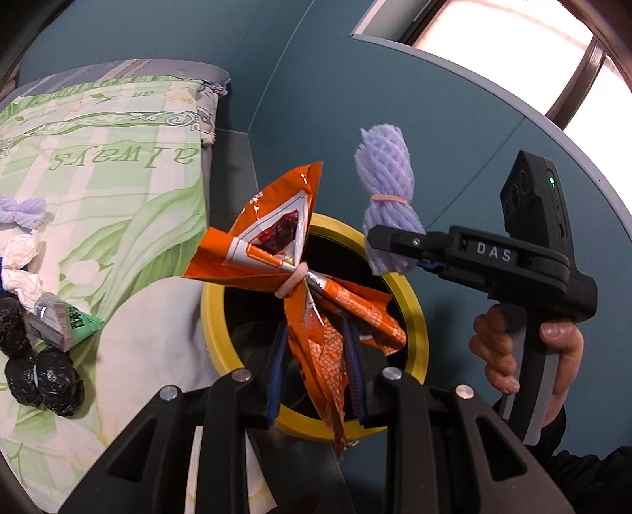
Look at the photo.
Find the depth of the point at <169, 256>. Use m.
About 0.268 m.
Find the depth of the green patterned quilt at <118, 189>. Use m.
About 0.270 m.
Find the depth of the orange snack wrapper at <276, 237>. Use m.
About 0.120 m.
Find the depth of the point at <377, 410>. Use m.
About 0.065 m.
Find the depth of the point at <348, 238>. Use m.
About 0.338 m.
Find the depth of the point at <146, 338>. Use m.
About 0.196 m.
